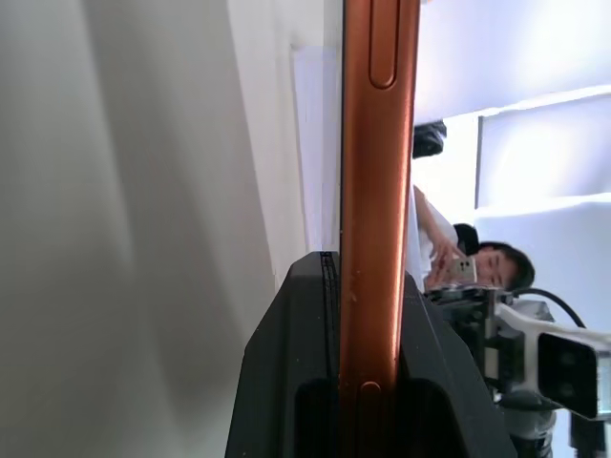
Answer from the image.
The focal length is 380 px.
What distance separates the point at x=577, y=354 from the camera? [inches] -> 8.3 in
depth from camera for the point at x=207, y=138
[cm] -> 12.7 cm
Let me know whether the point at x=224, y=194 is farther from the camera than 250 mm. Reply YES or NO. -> NO
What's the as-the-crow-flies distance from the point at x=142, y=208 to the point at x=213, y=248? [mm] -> 31 mm
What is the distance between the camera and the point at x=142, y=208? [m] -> 0.097 m
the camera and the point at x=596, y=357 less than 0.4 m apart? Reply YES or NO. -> YES
